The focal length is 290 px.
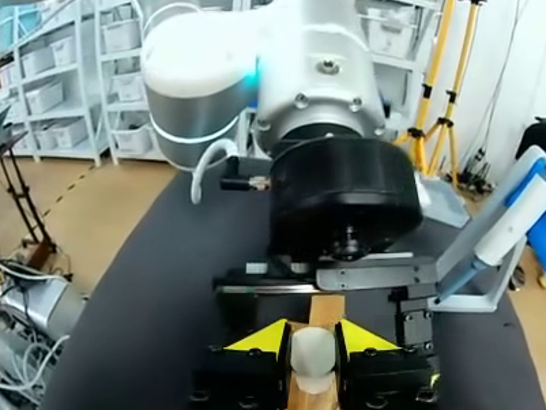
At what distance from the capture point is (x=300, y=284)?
0.158 metres

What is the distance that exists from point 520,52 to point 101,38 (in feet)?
11.071

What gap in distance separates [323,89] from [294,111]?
0.023 meters

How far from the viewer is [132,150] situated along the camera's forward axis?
7.060ft

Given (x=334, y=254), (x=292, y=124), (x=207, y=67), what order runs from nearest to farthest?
1. (x=334, y=254)
2. (x=292, y=124)
3. (x=207, y=67)

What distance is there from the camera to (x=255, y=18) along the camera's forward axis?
224 mm

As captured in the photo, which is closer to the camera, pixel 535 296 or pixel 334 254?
pixel 334 254

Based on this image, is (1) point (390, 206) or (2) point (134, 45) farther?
(2) point (134, 45)

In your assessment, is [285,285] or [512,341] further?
[512,341]

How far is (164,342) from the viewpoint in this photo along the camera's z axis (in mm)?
327

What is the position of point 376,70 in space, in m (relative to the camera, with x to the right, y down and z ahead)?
(0.768, -1.064, 1.959)

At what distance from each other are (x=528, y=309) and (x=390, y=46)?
1775 millimetres

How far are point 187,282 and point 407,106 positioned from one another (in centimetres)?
210.8

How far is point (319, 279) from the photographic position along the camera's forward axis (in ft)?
0.490

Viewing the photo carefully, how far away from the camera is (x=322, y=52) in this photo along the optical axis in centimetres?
17.9

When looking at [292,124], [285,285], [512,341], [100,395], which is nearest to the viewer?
[285,285]

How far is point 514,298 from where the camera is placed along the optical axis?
1.172 metres

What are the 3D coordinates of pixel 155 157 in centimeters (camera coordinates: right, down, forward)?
(-95.9, -38.9, 218.4)

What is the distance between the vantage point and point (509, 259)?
11.08 inches

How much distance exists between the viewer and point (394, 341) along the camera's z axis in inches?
12.73

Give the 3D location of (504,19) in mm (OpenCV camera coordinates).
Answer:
(1749, -1548, 1359)

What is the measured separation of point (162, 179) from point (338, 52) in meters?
2.109

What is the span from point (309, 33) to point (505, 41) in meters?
2.522
